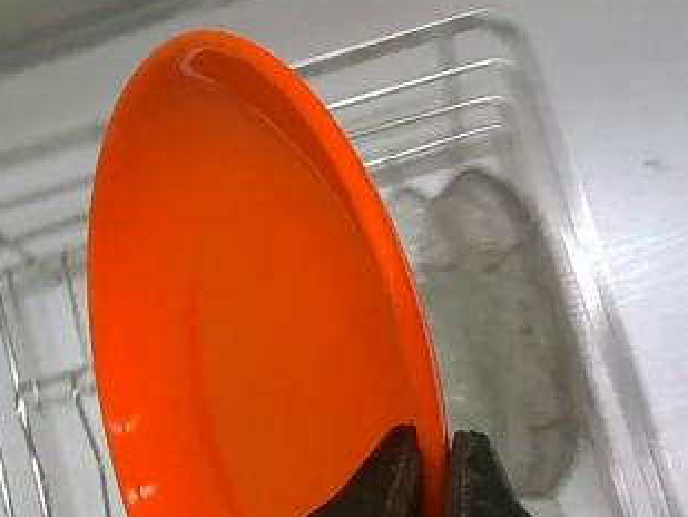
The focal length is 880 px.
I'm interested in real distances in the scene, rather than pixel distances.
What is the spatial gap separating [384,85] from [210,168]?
0.298 metres

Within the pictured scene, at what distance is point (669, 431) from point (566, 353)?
158 millimetres

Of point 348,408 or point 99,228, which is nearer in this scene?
point 348,408

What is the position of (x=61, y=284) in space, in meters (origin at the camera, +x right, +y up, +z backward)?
(-0.153, -0.015, -0.505)

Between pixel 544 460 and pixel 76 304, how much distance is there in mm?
291

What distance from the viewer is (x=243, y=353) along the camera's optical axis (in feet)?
0.729

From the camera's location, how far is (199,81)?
7.86 inches

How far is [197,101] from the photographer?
0.676ft

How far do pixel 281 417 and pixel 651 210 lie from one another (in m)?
0.313

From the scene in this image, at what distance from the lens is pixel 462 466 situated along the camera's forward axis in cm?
11.8

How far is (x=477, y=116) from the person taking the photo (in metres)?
0.487

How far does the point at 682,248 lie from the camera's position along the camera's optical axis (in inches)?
17.71

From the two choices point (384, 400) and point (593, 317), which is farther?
point (593, 317)

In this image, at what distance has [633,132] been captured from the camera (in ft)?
1.539

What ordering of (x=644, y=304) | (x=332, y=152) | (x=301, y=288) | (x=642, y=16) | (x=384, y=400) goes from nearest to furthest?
(x=332, y=152), (x=384, y=400), (x=301, y=288), (x=644, y=304), (x=642, y=16)

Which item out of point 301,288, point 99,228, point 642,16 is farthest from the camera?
point 642,16

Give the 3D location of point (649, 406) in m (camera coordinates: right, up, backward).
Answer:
(0.158, -0.076, -0.434)

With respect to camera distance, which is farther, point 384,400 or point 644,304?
point 644,304

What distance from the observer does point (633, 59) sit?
0.479 m

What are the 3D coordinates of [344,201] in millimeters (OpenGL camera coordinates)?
(0, 10, -168)

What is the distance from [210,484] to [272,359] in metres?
0.048

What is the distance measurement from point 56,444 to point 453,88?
28.9cm

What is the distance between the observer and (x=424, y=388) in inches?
5.14
